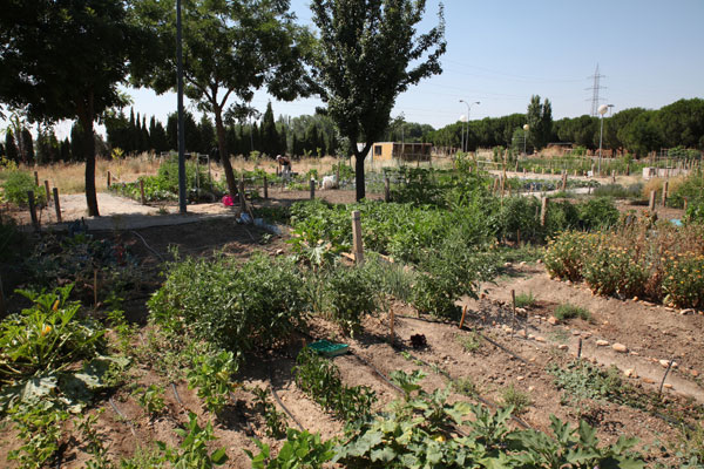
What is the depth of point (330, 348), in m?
3.934
